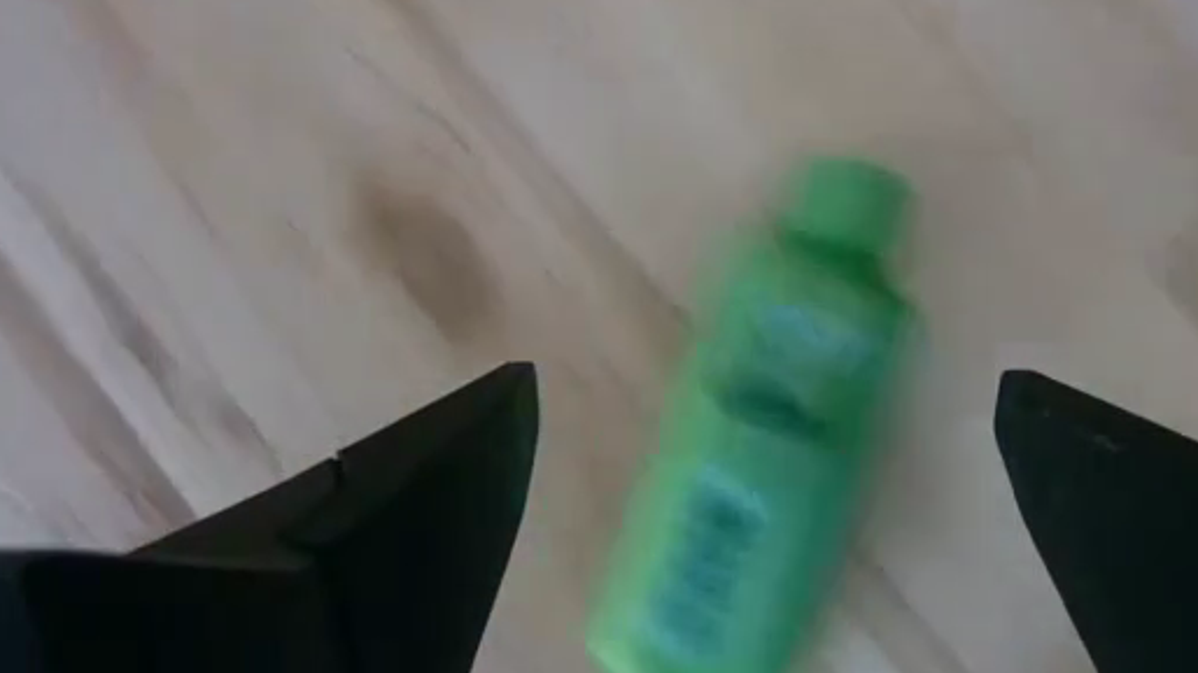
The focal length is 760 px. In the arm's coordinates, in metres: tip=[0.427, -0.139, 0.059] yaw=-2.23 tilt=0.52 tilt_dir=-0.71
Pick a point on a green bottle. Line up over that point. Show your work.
Green bottle: pixel (730, 546)
Where the gripper would land: (759, 414)
Gap right in the image ≈ -0.005 m
Gap up in the image ≈ -0.021 m
Image right, in the arm's axes = (cos(yaw), sin(yaw)) = (cos(-2.23), sin(-2.23)) = (-0.612, -0.790)
Image up, in the arm's axes = (-sin(yaw), cos(yaw)) = (0.790, -0.612)
Move = gap right × image right + gap up × image up = -0.005 × (-0.612, -0.790) + (-0.021) × (0.790, -0.612) = (-0.014, 0.017) m
Target = tip + move = (0.427, -0.139) + (-0.014, 0.017) = (0.413, -0.122) m
Length of the move = √((-0.014)² + 0.017²) = 0.022 m
Lined up to begin with (within 0.02 m)? 0.022 ≥ 0.02, so no
